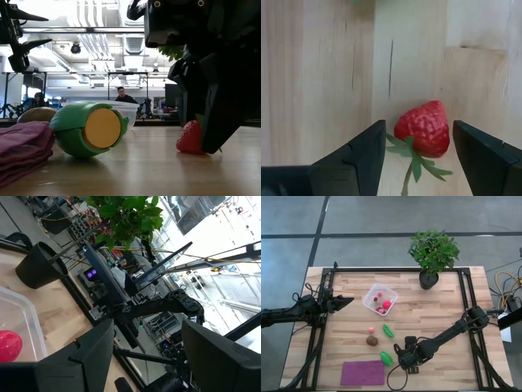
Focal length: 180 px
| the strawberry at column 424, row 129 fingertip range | 0.010 m |
